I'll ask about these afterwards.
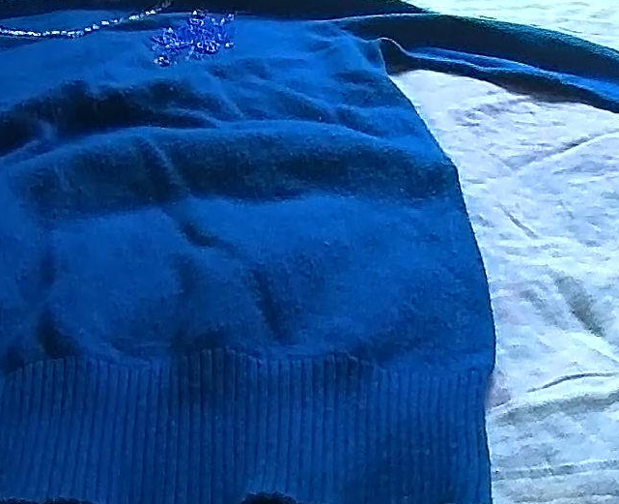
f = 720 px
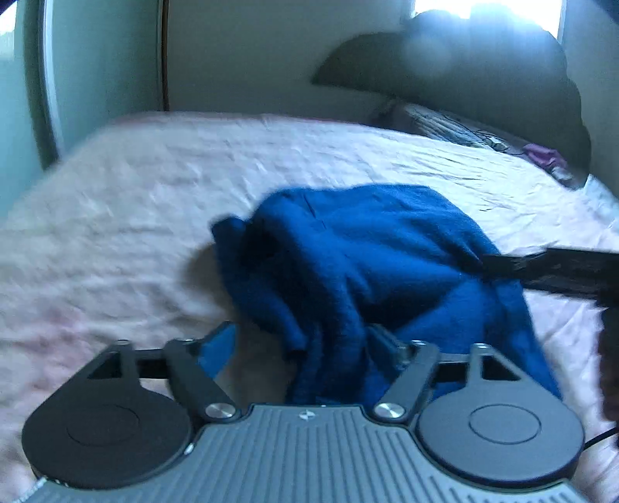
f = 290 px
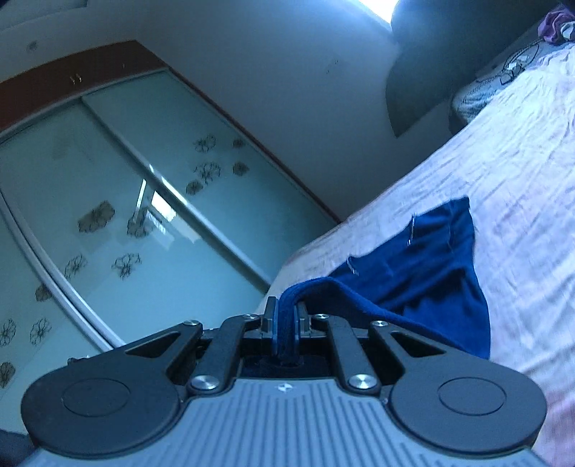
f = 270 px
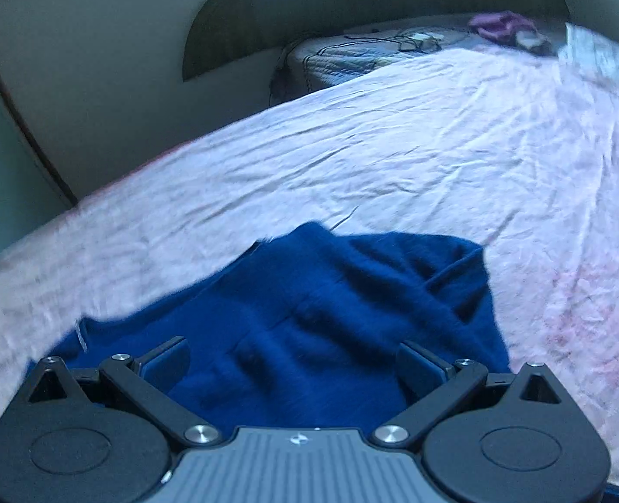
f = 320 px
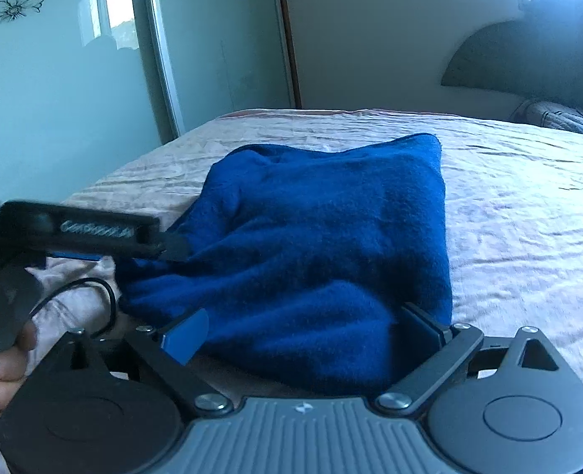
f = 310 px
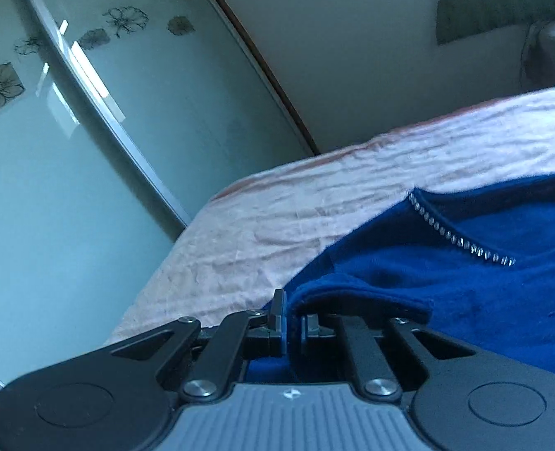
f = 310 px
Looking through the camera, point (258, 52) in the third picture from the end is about 106.4 centimetres away.
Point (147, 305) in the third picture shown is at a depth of 99.7 centimetres.
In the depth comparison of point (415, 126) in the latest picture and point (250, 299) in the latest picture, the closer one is point (250, 299) in the latest picture.
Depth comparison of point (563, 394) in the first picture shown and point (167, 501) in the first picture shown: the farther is point (563, 394) in the first picture shown.
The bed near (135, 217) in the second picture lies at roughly 26.2 centimetres from the camera.
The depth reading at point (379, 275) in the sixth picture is 23.1 centimetres.
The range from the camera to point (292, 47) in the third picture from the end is 100.3 centimetres.
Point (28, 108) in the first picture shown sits 36.6 centimetres from the camera.
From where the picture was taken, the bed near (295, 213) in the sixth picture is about 41.5 centimetres away.
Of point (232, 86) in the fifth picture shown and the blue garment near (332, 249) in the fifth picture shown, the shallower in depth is the blue garment near (332, 249) in the fifth picture shown.
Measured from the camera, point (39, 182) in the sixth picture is 59.7 centimetres away.
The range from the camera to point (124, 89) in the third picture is 135.6 centimetres.
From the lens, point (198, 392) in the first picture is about 22.2 centimetres away.
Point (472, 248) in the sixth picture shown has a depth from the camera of 19.9 centimetres.
